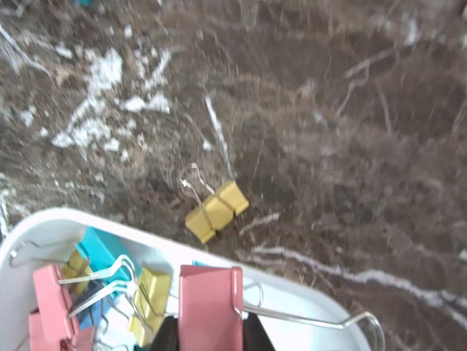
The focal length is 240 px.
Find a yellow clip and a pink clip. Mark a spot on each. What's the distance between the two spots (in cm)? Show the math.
Yellow clip: pixel (153, 282), depth ≈ 19.0 cm
Pink clip: pixel (60, 327), depth ≈ 17.4 cm
Gap across the image ≈ 6.8 cm
Depth gap = 19.0 − 17.4 = 1.6 cm
Distance = √(gap across the image² + depth gap²) = √(6.8² + 1.6²) = 7.0 cm
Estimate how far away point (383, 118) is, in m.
0.20
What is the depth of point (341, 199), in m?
0.20
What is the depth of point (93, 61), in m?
0.24
